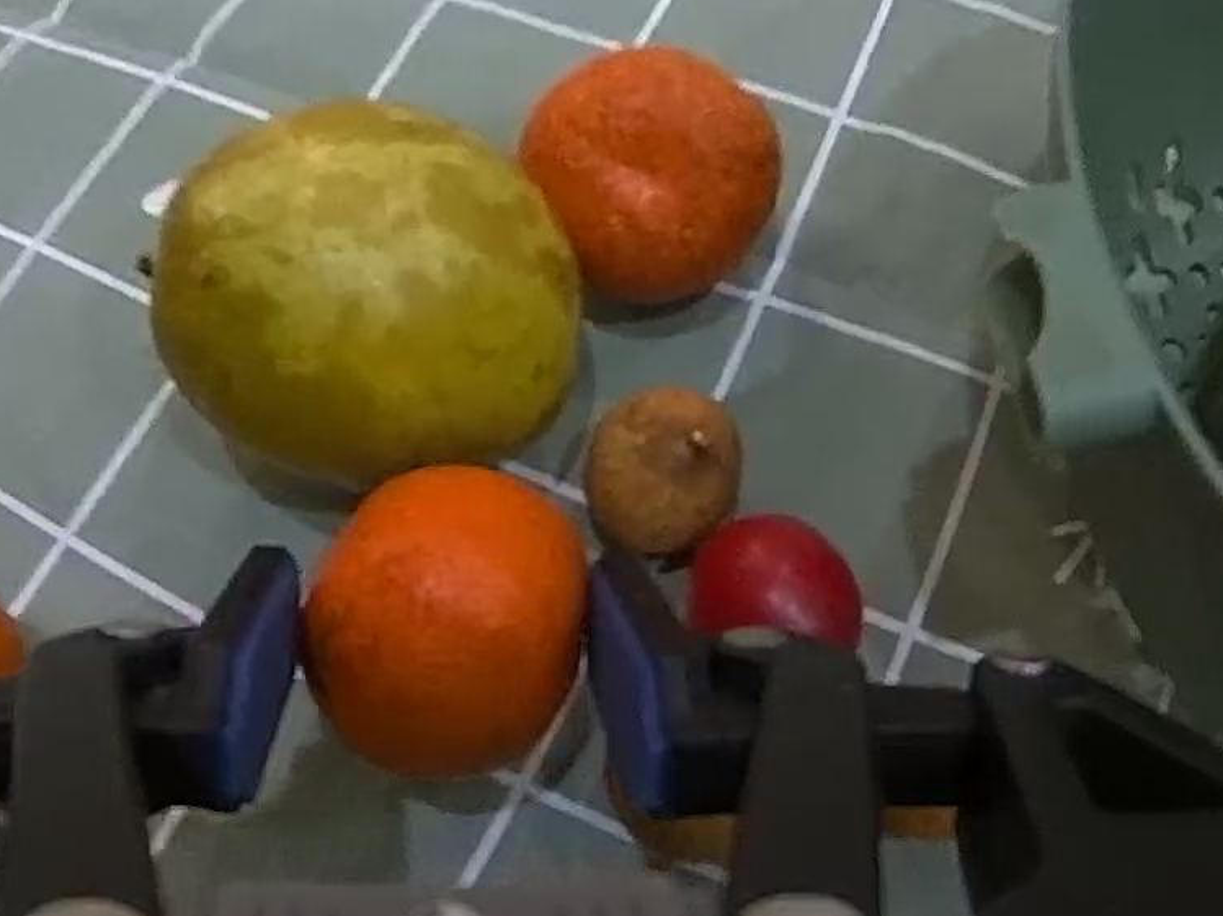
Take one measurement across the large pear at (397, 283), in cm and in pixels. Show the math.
True size ≈ 6.6 cm
Edge pixels: (153, 334), (571, 248)
Size in pixels = √((571 - 153)² + (334 - 248)²) = 427 px
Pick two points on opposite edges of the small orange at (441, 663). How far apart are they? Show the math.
True size ≈ 3.7 cm
Edge pixels: (437, 779), (449, 465)
Size in pixels = √((449 - 437)² + (779 - 465)²) = 314 px
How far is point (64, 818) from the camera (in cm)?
6.8
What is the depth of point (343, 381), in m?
0.173
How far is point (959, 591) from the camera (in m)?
0.190
